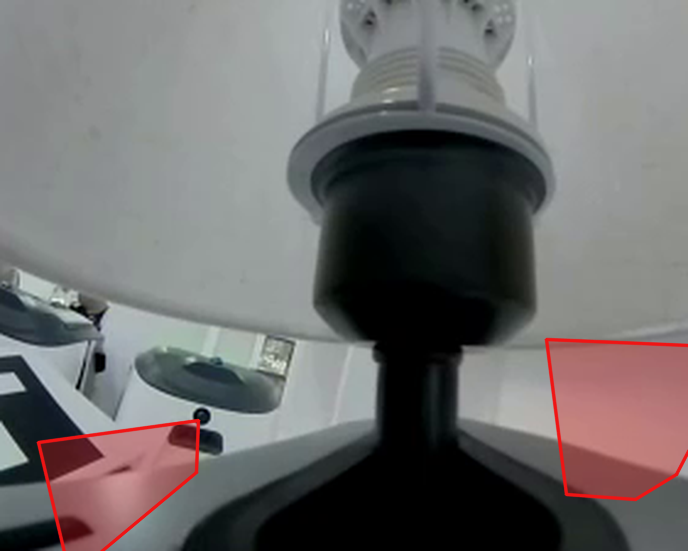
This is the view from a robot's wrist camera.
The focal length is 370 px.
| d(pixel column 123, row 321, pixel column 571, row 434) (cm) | 192 |
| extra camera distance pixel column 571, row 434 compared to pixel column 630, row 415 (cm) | 6 |
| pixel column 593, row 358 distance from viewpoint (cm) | 39 |
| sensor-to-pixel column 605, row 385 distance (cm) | 36 |
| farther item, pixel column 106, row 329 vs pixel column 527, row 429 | pixel column 106, row 329 |
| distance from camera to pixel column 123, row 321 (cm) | 175 |
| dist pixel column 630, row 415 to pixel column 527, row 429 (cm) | 16 |
